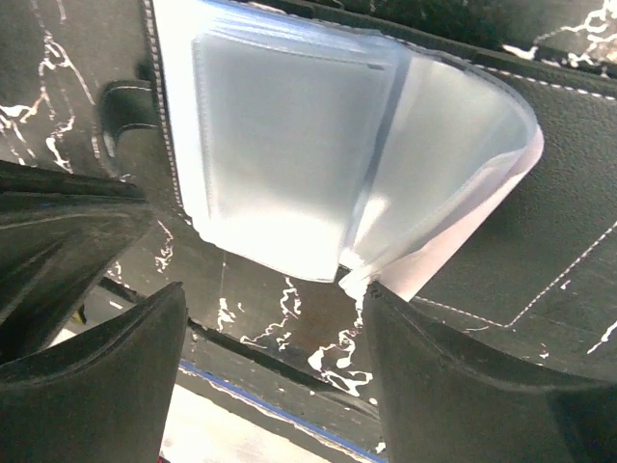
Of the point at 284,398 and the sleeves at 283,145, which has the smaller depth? the sleeves at 283,145
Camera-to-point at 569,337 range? 17.0 centimetres
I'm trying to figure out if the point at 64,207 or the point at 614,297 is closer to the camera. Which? the point at 64,207
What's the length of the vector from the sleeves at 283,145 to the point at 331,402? 22.6 centimetres
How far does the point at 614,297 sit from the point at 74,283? 18.9 centimetres
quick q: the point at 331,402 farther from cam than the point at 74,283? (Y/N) Y
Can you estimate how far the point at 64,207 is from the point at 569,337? 19.0 centimetres
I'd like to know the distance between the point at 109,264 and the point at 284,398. 22.0 centimetres
